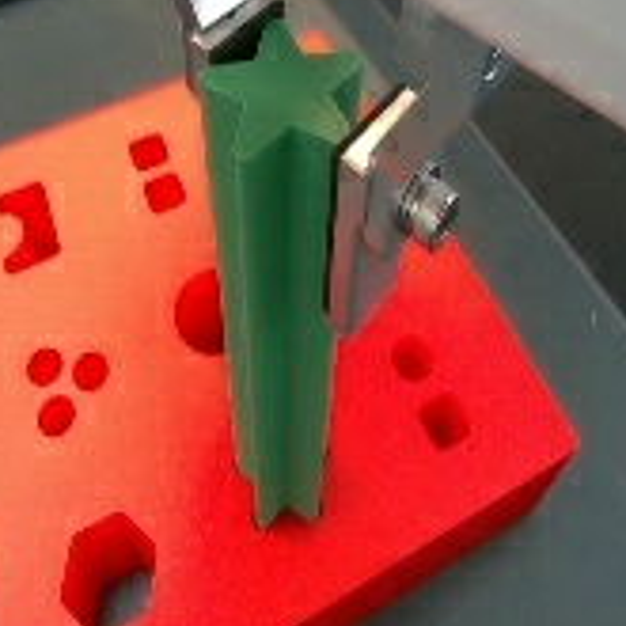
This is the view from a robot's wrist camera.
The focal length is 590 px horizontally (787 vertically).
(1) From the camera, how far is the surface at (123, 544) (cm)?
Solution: about 23.2 cm
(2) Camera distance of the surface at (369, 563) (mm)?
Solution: about 216 mm
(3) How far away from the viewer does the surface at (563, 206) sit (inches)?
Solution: about 14.5 in
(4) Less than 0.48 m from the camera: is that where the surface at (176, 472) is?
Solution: yes
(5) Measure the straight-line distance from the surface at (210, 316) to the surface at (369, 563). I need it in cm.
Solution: about 12.1 cm
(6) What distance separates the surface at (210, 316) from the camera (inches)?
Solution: about 11.3 in
